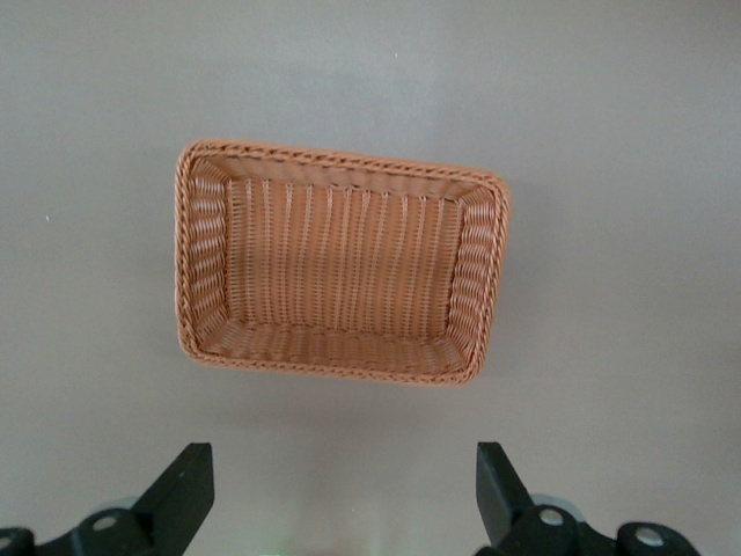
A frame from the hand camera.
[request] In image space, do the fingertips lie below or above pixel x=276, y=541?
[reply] The fingertips appear above pixel x=276, y=541 in the camera image.
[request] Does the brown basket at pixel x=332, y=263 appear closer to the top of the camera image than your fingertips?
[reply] Yes.
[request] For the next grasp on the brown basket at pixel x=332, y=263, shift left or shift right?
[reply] Left, I think.
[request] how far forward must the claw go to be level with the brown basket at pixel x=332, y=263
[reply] About 37.2cm, forward only.
